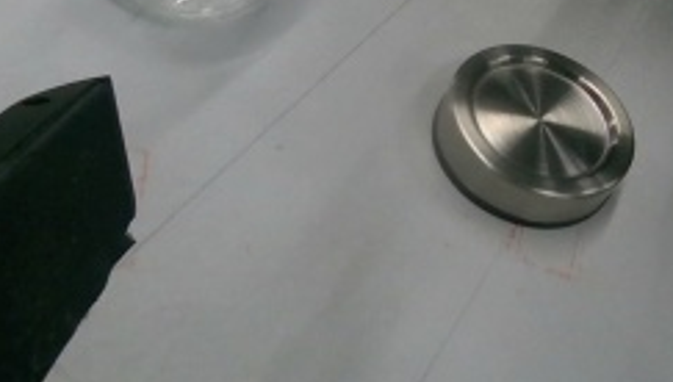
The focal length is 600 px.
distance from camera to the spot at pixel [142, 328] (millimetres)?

It's 176 millimetres away.

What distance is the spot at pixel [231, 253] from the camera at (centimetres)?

19.1 centimetres.

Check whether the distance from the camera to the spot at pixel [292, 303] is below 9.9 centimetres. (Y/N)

N.

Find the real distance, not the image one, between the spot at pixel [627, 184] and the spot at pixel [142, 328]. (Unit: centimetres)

That's roughly 17.9 centimetres.

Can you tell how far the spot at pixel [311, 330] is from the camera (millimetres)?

Its depth is about 181 millimetres.

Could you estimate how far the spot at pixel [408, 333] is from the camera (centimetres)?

Roughly 18.4 centimetres from the viewpoint.

